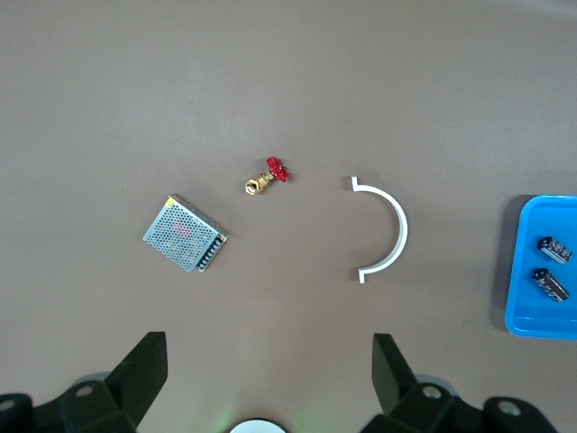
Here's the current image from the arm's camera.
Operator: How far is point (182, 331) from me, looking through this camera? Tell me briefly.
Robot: That's 28.2 inches.
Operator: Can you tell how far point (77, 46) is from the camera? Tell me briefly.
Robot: About 24.8 inches.
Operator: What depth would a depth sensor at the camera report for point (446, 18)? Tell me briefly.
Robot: Point (446, 18) sits about 23.0 inches away.
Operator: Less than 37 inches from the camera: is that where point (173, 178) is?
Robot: Yes
